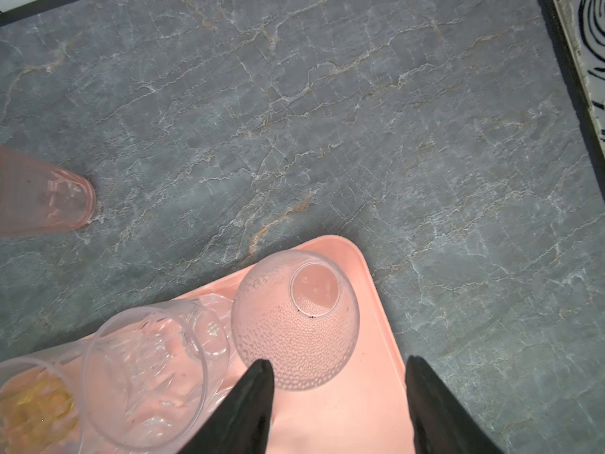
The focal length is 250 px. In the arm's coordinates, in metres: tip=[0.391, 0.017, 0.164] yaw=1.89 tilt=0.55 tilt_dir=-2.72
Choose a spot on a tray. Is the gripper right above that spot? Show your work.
Tray: pixel (372, 345)
Where the gripper would land: (345, 293)
Error right in the image ~ 0.025 m
Error up in the image ~ -0.045 m
Image right, in the arm's axes = (cos(yaw), sin(yaw)) = (cos(1.89), sin(1.89)) = (-0.314, 0.949)
Image up, in the arm's axes = (-sin(yaw), cos(yaw)) = (-0.949, -0.314)
Move = error right * image right + error up * image up = 0.025 * (-0.314, 0.949) + (-0.045) * (-0.949, -0.314) = (0.035, 0.038) m
Goal = tip + move = (0.391, 0.017) + (0.035, 0.038) = (0.426, 0.055) m
Distance to move = sqrt(0.035**2 + 0.038**2) = 0.052 m
Lined up (within 0.02 m)? 0.052 >= 0.02, so no
